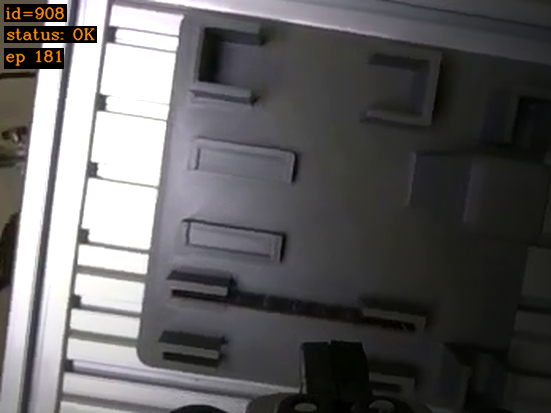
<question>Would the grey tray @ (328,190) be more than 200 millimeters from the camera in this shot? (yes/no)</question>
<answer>Yes.</answer>
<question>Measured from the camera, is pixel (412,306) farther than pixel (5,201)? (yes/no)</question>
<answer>No.</answer>
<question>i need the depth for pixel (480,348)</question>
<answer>Approximately 367 millimeters.</answer>
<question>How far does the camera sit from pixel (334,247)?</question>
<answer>Approximately 359 millimeters.</answer>
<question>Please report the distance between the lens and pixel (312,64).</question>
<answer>Approximately 351 millimeters.</answer>
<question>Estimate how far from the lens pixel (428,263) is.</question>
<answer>Approximately 361 millimeters.</answer>
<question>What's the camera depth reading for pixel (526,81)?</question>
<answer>Approximately 353 millimeters.</answer>
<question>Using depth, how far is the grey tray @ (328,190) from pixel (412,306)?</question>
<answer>Approximately 83 millimeters.</answer>
